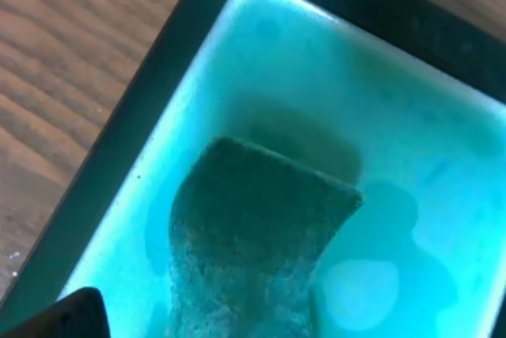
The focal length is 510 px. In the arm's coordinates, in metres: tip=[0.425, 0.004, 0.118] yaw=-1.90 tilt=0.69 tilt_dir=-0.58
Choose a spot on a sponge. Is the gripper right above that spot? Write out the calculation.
Sponge: pixel (261, 279)
Going straight down, the gripper lands at: (264, 282)
Offset right in the picture ~ -0.002 m
Offset up in the picture ~ 0.002 m
Picture right, in the arm's axes = (cos(yaw), sin(yaw)) = (cos(-1.90), sin(-1.90)) = (-0.323, -0.946)
Picture up, in the arm's axes = (-sin(yaw), cos(yaw)) = (0.946, -0.323)
Move = offset right * picture right + offset up * picture up = -0.002 * (-0.323, -0.946) + 0.002 * (0.946, -0.323) = (0.003, 0.001) m
Target = tip + move = (0.425, 0.004) + (0.003, 0.001) = (0.428, 0.005) m
Length of the move = sqrt(0.003**2 + 0.001**2) = 0.003 m
Lined up (within 0.02 m)? 0.003 < 0.02, so yes
